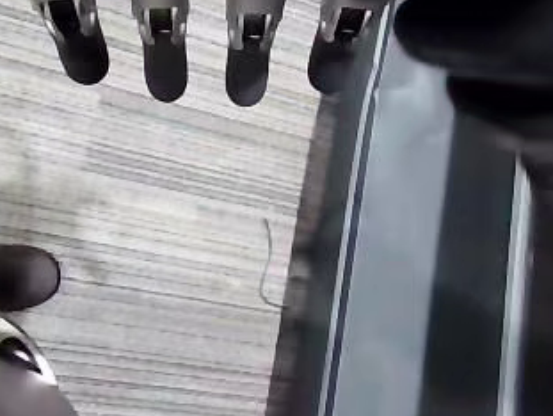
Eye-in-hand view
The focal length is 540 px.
please estimate depth for pixel 429,123
I need it in mm.
Answer:
556 millimeters
How far into the scene is pixel 351,280, counting from the camera? I need it in mm.
Answer:
521 millimeters
distance from pixel 351,280 to pixel 189,242? I need it in mm.
Answer:
182 millimeters
depth from camera for pixel 224,114
I need it in mm.
Answer:
609 millimeters
how far between pixel 224,114 and pixel 274,230
I need it in mm.
Answer:
143 millimeters
